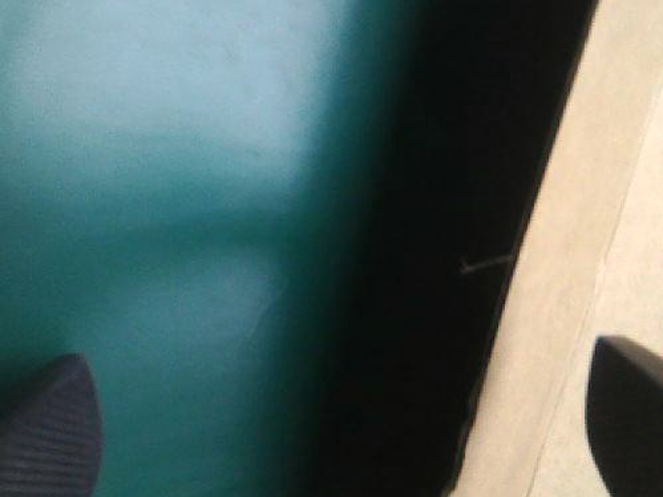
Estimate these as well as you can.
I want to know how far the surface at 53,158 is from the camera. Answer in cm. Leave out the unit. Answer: 12.0
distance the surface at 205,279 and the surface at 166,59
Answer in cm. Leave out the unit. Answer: 4.7
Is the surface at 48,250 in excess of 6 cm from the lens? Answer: yep
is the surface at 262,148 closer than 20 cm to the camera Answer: yep
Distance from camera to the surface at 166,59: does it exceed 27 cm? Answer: nope
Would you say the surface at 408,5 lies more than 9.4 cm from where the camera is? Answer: yep
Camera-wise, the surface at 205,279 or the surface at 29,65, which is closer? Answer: surface at 29,65
